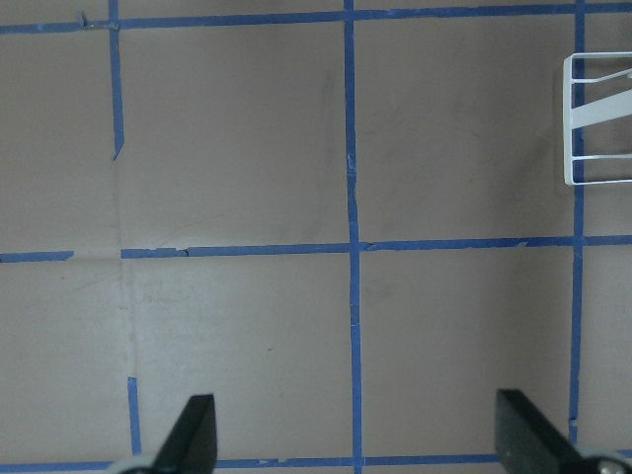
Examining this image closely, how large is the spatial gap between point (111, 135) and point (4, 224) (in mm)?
151

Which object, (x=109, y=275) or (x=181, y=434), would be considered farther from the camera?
(x=109, y=275)

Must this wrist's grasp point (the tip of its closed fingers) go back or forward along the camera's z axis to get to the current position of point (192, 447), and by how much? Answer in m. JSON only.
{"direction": "back", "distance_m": 0.040}

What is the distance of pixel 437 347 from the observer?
19.56 inches

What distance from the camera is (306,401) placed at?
504mm

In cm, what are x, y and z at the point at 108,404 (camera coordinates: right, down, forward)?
(-23.2, 18.5, 50.6)

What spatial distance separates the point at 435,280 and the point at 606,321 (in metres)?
0.190

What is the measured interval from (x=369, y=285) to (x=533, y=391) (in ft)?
0.703

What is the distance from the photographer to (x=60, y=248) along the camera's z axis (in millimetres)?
491

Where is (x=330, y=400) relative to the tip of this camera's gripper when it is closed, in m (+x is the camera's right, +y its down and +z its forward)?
(0.002, 0.121, 0.343)

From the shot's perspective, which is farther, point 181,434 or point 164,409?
point 164,409

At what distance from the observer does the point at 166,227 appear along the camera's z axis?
48.8 cm

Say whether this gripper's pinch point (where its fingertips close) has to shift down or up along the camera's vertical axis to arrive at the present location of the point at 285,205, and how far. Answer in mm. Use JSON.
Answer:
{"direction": "up", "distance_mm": 91}

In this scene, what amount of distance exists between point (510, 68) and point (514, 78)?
0.44 inches

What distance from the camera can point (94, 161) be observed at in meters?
0.482

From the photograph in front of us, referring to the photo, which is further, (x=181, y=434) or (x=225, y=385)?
(x=225, y=385)

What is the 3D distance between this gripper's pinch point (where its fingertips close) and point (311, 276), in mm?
332

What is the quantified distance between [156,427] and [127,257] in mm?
191

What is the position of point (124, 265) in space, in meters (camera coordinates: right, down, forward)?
(-0.207, 0.030, 0.492)

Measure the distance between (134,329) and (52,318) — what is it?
90mm

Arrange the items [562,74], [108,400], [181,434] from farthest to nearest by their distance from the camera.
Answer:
[108,400] → [562,74] → [181,434]

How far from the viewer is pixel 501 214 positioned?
1.585 feet

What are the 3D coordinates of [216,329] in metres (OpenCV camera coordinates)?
(-0.110, 0.100, 0.498)

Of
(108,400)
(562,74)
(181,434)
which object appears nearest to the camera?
(181,434)

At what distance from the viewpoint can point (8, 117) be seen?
479 mm

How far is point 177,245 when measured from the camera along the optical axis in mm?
490

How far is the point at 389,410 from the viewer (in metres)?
0.504
